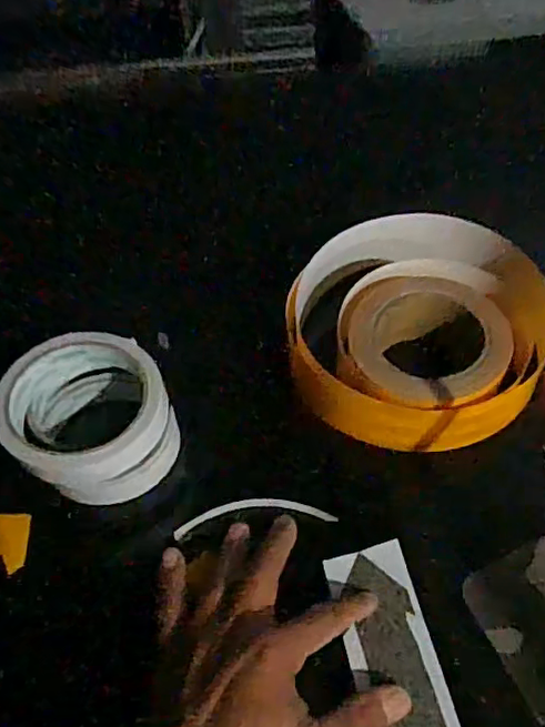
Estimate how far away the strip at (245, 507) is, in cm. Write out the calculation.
Opposite edges: (173, 536), (335, 516)
Real size: about 10.6 cm
Size in the image = sqrt((335 - 173)^2 + (536 - 516)^2) = 163 px
Focal length: about 650 px
Distance from the camera = focal length * real size / size in the image = 650 * 10.6 / 163 = 42.3 cm
